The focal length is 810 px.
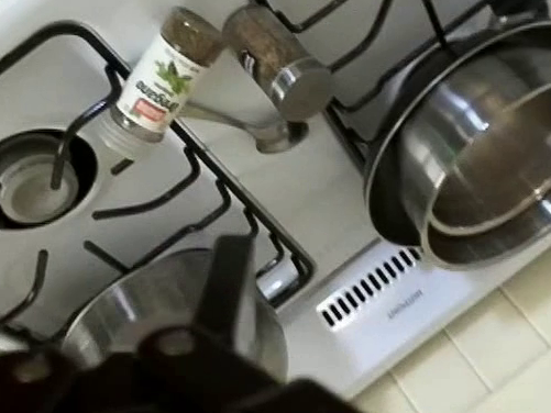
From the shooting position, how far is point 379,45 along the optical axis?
0.70 m

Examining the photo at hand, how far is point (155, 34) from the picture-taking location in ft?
1.89

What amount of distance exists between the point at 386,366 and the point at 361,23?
39.9 centimetres

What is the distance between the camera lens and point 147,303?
26.52 inches

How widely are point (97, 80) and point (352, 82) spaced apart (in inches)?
9.16

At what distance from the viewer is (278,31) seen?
0.55 m

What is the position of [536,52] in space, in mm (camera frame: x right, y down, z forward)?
(207, -123, 628)

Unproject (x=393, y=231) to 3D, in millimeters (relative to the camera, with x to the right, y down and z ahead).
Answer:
(109, 23, 746)

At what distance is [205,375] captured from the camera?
4.30 inches

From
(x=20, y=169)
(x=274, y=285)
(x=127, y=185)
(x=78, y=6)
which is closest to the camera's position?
(x=78, y=6)

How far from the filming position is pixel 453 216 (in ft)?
2.36

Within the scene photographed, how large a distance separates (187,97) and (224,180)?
138mm

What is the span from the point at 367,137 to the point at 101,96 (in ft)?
0.88

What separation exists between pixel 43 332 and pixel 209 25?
346 mm

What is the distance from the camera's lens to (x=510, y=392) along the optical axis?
885 mm

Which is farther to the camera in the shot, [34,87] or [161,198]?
[161,198]

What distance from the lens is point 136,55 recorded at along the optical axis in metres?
0.58

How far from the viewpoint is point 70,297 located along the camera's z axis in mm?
746

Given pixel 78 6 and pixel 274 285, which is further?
pixel 274 285

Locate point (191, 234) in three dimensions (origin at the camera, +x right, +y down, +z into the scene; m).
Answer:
(-0.077, 0.026, 0.754)

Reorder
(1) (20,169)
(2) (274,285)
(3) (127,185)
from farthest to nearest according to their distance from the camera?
(2) (274,285), (3) (127,185), (1) (20,169)

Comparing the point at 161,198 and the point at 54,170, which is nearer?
the point at 54,170

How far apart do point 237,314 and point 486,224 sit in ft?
2.09
